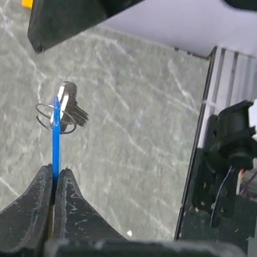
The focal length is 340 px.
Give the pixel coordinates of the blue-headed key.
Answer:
(57, 142)

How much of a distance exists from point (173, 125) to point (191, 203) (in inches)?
6.20

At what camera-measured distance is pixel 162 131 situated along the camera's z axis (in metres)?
0.67

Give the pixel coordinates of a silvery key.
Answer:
(68,95)

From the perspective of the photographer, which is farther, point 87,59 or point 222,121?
point 87,59

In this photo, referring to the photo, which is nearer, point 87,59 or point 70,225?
point 70,225

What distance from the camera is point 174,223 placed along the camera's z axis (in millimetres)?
587

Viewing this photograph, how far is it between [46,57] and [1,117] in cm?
17.2

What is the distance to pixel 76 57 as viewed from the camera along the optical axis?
2.354 feet

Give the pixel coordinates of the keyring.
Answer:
(42, 113)

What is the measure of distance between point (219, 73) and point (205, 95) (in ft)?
0.23

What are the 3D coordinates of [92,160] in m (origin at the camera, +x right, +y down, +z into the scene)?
(-0.067, 0.057, 0.610)

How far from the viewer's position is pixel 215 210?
0.60 metres

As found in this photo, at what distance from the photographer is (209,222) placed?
23.56 inches

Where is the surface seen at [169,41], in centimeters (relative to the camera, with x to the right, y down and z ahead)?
(9.3, -20.5, 82.4)

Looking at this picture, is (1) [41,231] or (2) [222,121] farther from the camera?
(2) [222,121]

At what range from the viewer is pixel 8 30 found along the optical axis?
714 mm

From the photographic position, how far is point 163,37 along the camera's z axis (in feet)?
2.68

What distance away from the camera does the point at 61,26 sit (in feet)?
0.66

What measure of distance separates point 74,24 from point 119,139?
1.451 ft
